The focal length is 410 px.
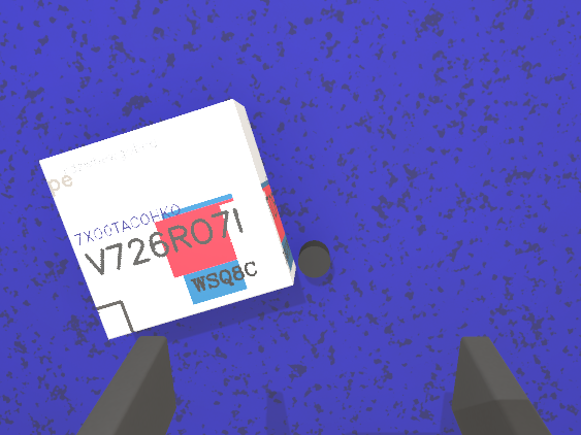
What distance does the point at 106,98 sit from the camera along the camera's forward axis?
0.20 meters

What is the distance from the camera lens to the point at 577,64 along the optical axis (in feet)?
0.60

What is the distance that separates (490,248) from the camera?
0.647ft

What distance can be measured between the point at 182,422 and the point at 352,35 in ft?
0.69

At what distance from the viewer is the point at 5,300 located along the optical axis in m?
0.22

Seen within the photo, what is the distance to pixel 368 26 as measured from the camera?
7.29 inches

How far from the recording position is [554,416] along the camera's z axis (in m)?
0.21

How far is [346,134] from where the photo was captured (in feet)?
0.63

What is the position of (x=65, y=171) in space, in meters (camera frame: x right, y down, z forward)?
(-0.092, -0.019, 0.174)

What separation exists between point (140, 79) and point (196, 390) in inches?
6.16

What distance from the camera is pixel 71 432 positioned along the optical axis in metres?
0.23

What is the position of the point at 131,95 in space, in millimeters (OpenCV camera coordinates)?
(-74, -57, 197)
